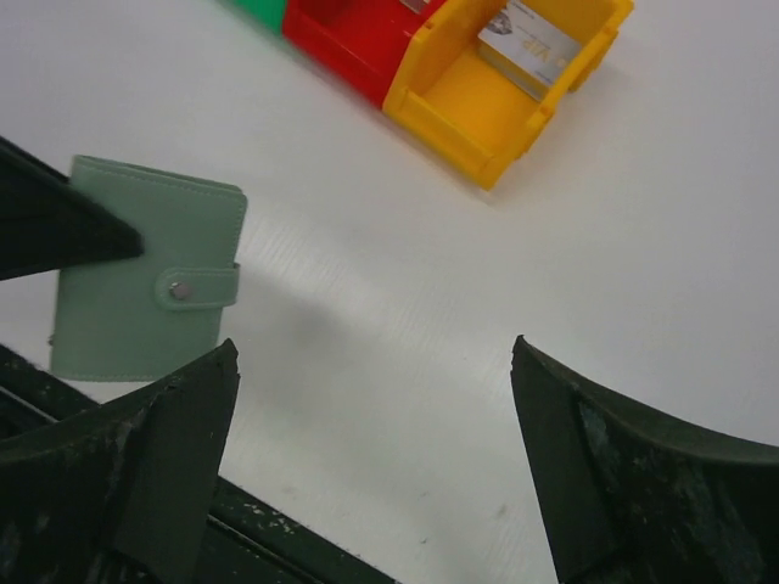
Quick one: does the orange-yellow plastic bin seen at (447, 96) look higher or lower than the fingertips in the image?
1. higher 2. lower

1.

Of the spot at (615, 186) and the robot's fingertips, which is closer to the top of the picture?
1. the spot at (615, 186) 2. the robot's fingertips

1.

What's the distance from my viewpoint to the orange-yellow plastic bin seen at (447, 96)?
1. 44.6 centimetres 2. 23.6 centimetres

1.

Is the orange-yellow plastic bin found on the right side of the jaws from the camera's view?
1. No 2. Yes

2.

